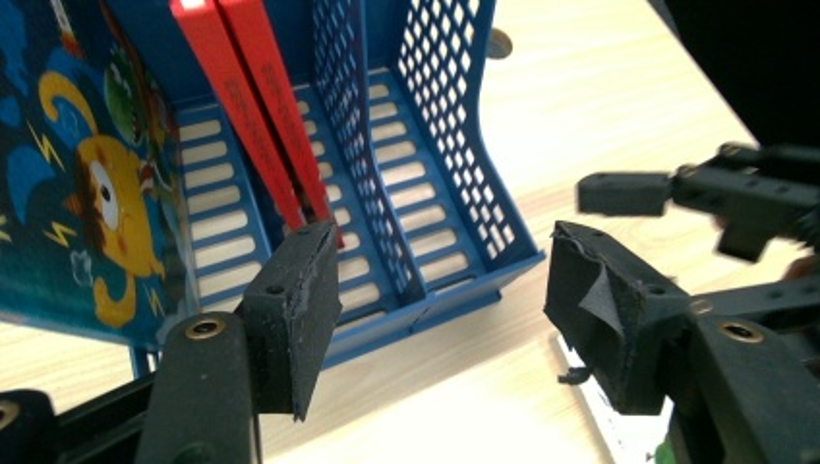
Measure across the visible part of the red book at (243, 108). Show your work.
Real span ≈ 1.2 cm
Endpoints: (229, 116), (258, 101)
Apparent span = √((258 - 229)² + (116 - 101)²) = 33 px
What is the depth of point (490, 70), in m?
0.457
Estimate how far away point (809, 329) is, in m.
0.137
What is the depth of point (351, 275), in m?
0.347
